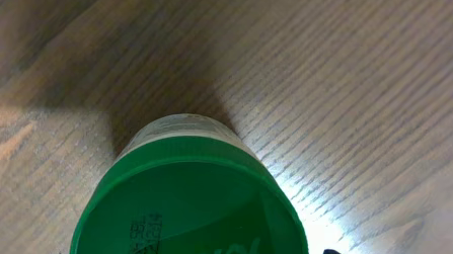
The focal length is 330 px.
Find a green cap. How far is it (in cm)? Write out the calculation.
Pixel: (189, 246)
Opposite edges: (73, 239), (304, 239)
Apparent span = 304 − 73 = 231 px
Actual span ≈ 6.0 cm
Depth = focal length × actual span / apparent span = 330 × 6.0 / 231 = 8.6 cm
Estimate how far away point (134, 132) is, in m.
0.163
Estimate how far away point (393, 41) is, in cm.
15.7
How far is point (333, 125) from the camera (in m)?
0.166
